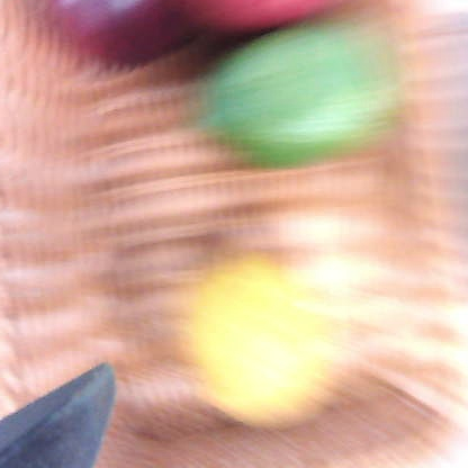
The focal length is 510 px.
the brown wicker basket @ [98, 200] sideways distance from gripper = Left: 9.6 centimeters.
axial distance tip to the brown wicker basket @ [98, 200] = 12.4 centimeters.
